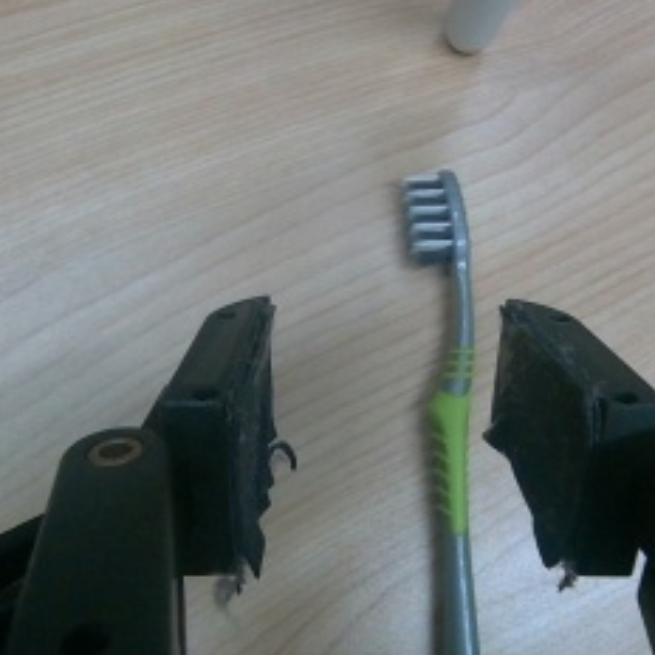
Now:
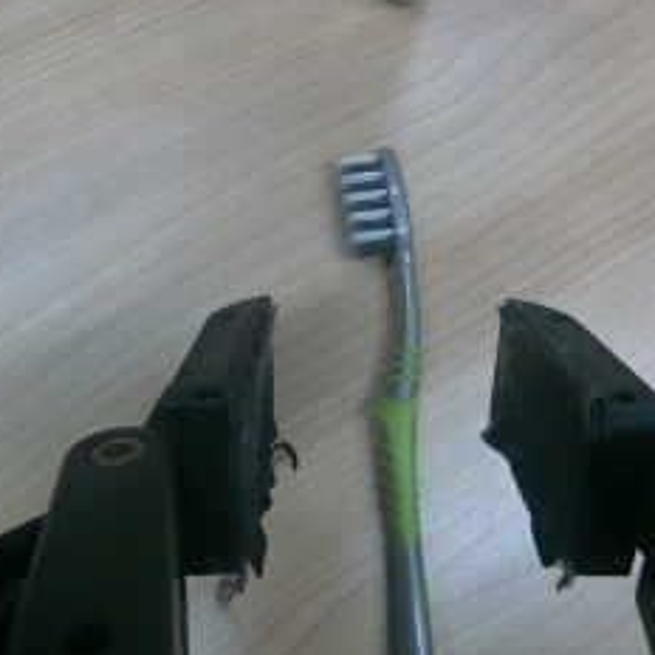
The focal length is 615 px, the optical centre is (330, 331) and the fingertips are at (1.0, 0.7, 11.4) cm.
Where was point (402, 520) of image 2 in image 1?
[453, 512]
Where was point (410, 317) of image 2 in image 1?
[465, 321]
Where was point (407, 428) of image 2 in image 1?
[460, 424]
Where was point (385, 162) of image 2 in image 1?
[446, 182]
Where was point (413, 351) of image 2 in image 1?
[466, 351]
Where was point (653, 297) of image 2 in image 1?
out of view
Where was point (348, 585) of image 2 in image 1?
[395, 577]
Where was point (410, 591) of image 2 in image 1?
[458, 585]
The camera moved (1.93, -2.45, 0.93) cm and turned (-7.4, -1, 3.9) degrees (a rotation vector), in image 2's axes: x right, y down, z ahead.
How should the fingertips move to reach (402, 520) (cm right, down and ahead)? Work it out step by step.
In image 1: (453, 512)
Lens distortion: small
Corrected for the turn = (453, 512) rotated by (7.4, 1, -3.9) degrees = (470, 420)
Shift in y = 420 − 520 = -100 px
Pixels from centre = 420 − 331 = 89 px
Depth = (focal length × move down − pixels from centre × move ahead) / shift = (615 × (-2.45) − 89 × 0.93) / (-100) = (-1506.75 − 82.77) / (-100) = -1589.52 / (-100) = 15.9 cm
Right of the camera = (x − centre x) × depth / focal length = (402 − 330) × 15.9 / 615 = 1.9 cm
Down from the camera = (y − centre y) × depth / focal length = (520 − 331) × 15.9 / 615 = 4.9 cm
Offset = (right, down, depth) − fingertips = (1.9, 4.9, 15.9) − (1.0, 0.7, 11.4) = (0.9, 4.2, 4.5) cm
Between the fingers? no
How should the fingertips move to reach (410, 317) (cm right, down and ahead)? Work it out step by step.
In image 1: (465, 321)
Lens distortion: small
Corrected for the turn = (465, 321) rotated by (7.4, 1, -3.9) degrees = (474, 231)
Shift in y = 231 − 317 = -86 px
Pixels from centre = 231 − 331 = -100 px
Depth = (focal length × move down − pixels from centre × move ahead) / shift = (615 × (-2.45) − (-100) × 0.93) / (-86) = (-1506.75 − (-93)) / (-86) = -1413.75 / (-86) = 16.4 cm
Right of the camera = (x − centre x) × depth / focal length = (410 − 330) × 16.4 / 615 = 2.1 cm
Down from the camera = (y − centre y) × depth / focal length = (317 − 331) × 16.4 / 615 = -0.4 cm
Offset = (right, down, depth) − fingertips = (2.1, -0.4, 16.4) − (1.0, 0.7, 11.4) = (1.1, -1.1, 5.0) cm
Between the fingers? no
